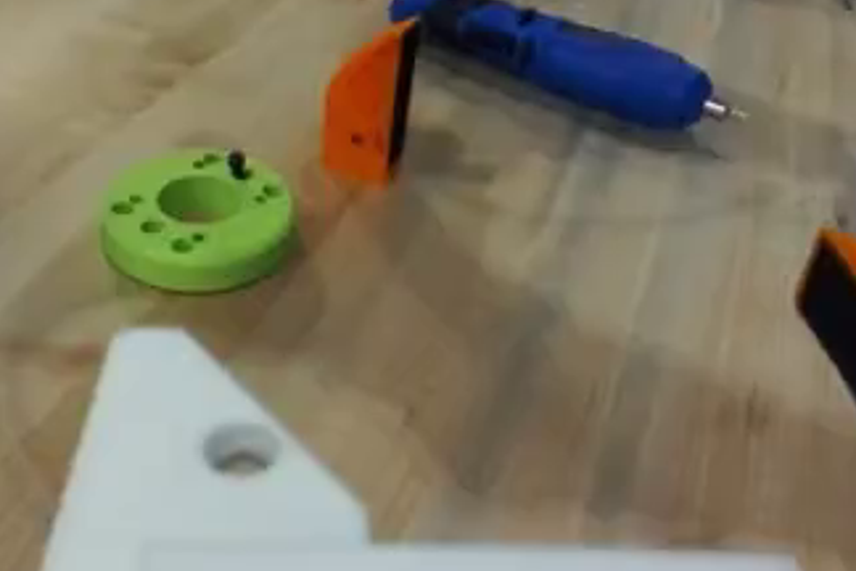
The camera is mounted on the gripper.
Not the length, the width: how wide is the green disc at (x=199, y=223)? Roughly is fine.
~8 centimeters

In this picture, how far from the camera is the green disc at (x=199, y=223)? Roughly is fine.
~46 centimeters

